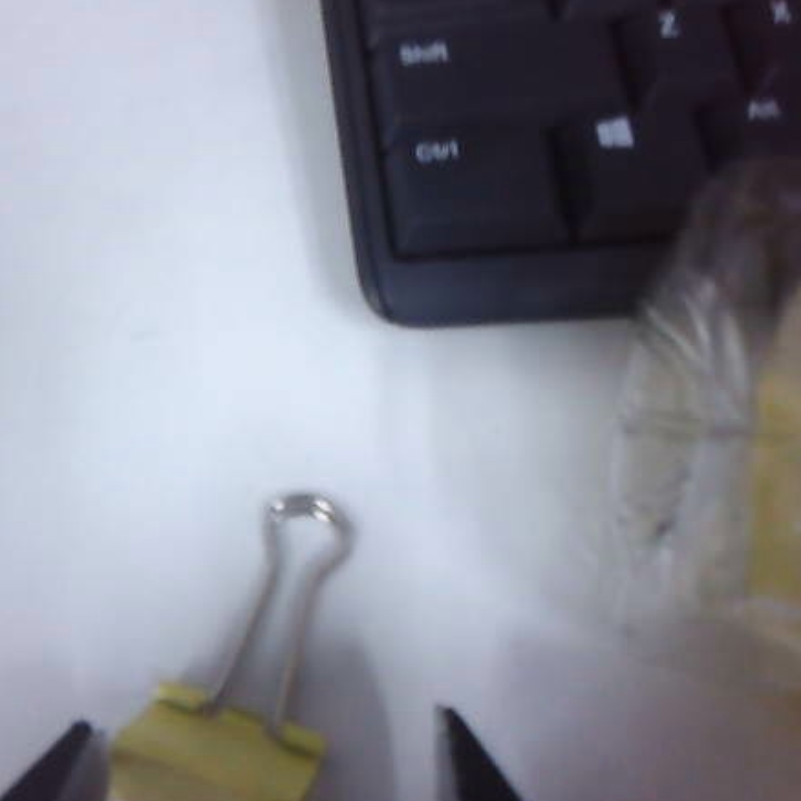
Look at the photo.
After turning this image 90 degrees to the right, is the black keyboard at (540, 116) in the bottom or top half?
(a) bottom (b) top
(a) bottom
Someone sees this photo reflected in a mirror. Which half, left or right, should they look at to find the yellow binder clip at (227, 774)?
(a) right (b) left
(a) right
